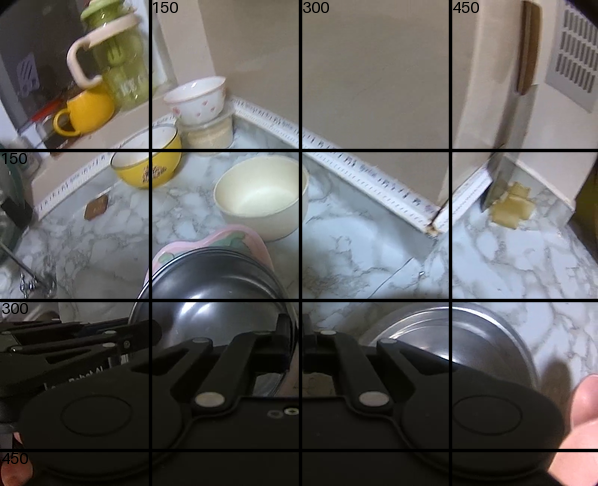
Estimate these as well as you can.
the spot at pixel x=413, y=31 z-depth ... 14.5 centimeters
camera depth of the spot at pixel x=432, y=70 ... 15.8 centimeters
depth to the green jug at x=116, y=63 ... 33.8 centimeters
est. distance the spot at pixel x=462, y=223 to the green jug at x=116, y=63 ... 62.4 centimeters
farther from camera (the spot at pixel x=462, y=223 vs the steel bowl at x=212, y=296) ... The spot at pixel x=462, y=223
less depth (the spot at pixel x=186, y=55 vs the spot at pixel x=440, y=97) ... The spot at pixel x=440, y=97
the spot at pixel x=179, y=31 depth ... 35.4 centimeters
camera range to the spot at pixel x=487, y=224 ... 31.6 centimeters
